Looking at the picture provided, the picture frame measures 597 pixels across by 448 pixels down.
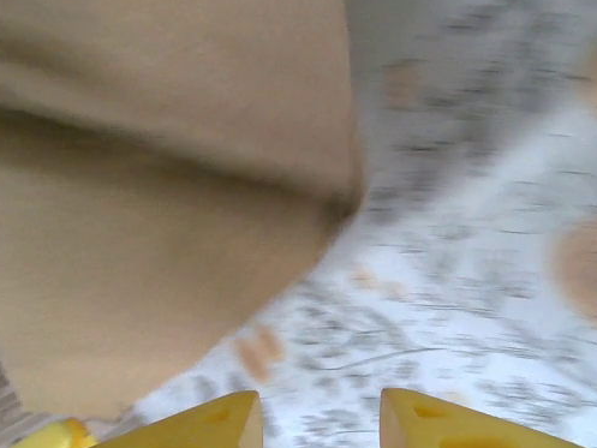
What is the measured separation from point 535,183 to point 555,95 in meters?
0.03

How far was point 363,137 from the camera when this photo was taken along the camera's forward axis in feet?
0.59

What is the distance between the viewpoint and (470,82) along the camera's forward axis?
14.0cm

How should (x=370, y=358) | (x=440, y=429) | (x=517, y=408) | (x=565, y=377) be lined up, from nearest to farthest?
(x=440, y=429)
(x=565, y=377)
(x=517, y=408)
(x=370, y=358)

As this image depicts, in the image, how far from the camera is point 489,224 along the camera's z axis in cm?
15.3

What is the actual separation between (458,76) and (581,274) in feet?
0.23

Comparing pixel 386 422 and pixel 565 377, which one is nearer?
pixel 386 422

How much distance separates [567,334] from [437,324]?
0.05 m

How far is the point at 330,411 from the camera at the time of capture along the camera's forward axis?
283 millimetres

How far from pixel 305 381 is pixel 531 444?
0.24 metres

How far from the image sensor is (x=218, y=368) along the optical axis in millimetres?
396

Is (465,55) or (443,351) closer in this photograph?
(465,55)

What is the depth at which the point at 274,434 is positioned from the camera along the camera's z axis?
1.192ft

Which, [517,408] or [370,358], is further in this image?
[370,358]

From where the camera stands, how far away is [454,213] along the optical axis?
162mm

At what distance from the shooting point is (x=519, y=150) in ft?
0.45

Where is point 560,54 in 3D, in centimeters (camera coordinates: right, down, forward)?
(6.8, -4.4, 11.9)

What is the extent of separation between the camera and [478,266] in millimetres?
163

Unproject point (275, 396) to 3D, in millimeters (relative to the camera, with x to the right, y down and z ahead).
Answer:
(-16, 124, 334)

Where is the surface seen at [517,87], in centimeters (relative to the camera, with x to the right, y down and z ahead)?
(6.2, -3.9, 13.0)

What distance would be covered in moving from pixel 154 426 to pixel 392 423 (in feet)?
0.13

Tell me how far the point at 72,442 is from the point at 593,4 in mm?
323

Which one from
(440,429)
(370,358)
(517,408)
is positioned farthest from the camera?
(370,358)
